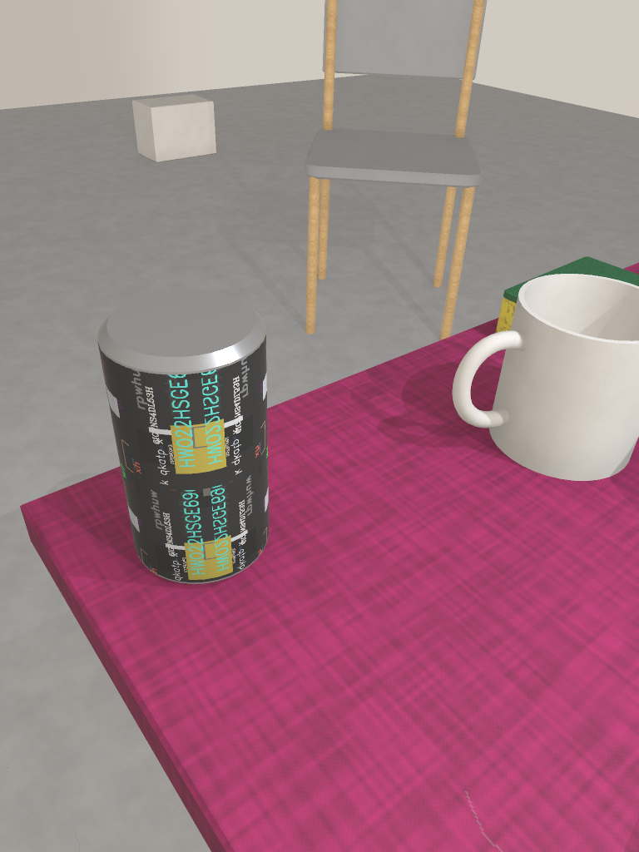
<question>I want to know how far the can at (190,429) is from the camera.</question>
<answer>25.8 cm</answer>
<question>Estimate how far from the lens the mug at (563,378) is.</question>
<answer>35.2 cm</answer>
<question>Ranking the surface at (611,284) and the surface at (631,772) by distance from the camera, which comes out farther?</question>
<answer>The surface at (611,284)</answer>
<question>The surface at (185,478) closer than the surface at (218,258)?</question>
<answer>Yes</answer>
